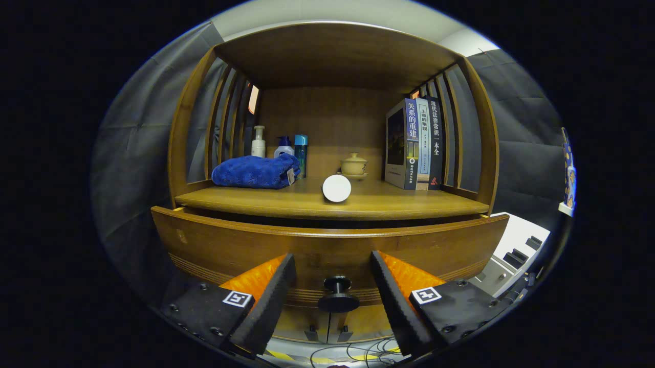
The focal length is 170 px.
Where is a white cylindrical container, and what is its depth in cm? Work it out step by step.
Pixel: (335, 184)
Edge pixels: (326, 178), (346, 198)
Size in the image = √((346 − 326)² + (198 − 178)²) = 28 px
True size ≈ 3.9 cm
Depth = focal length × true size ÷ size in the image = 170 × 3.9 ÷ 28 = 23.7 cm
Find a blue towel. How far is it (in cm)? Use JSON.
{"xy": [248, 171], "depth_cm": 29.1}
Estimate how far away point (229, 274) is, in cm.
14.9
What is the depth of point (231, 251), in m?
0.14
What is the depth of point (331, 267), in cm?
14.6
